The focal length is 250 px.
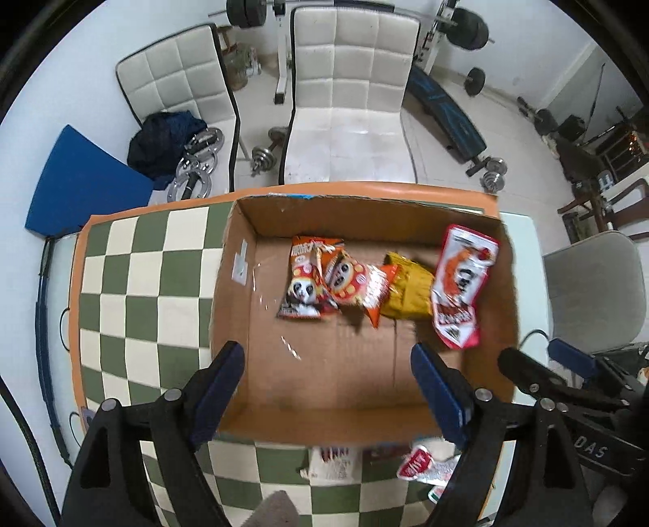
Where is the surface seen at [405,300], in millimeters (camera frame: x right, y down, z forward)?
(100, 32, 302)

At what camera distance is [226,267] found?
0.806 ft

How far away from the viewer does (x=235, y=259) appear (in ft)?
0.876

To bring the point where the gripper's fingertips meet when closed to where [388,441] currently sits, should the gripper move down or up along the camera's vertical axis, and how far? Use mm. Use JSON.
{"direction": "down", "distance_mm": 129}

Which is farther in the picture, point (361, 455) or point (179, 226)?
point (179, 226)

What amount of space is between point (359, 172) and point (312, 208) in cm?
51.8

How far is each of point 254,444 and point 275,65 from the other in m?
2.157

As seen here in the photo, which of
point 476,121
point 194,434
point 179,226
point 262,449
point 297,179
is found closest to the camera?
point 194,434

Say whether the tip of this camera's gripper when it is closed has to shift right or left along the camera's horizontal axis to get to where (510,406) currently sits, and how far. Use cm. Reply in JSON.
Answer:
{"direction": "right", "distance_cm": 6.7}

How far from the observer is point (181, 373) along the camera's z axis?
31.1cm

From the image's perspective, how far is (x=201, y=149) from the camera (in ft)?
2.344

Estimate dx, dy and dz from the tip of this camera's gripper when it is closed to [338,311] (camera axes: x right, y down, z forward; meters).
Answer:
(0.018, 0.015, 0.201)

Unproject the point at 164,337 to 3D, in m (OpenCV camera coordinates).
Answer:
(-0.248, 0.097, 0.320)

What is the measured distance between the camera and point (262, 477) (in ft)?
0.926

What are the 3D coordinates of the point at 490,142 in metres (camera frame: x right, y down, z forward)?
(1.182, -0.952, 1.313)

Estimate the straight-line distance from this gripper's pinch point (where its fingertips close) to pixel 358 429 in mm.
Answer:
176

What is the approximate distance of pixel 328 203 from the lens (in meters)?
0.258

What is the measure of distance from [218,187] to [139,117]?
0.510 meters

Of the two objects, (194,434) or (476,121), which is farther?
(476,121)

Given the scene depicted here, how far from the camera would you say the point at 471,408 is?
0.067 metres

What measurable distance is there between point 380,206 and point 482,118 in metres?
1.975

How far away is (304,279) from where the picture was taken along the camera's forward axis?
29.8 cm

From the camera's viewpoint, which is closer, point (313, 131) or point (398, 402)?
point (398, 402)

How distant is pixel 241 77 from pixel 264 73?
0.650 ft

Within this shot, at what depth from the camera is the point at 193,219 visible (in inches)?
14.10

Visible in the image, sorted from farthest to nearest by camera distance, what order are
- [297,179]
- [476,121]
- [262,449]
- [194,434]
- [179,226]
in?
[476,121] → [297,179] → [179,226] → [262,449] → [194,434]

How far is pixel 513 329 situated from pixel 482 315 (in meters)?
0.064
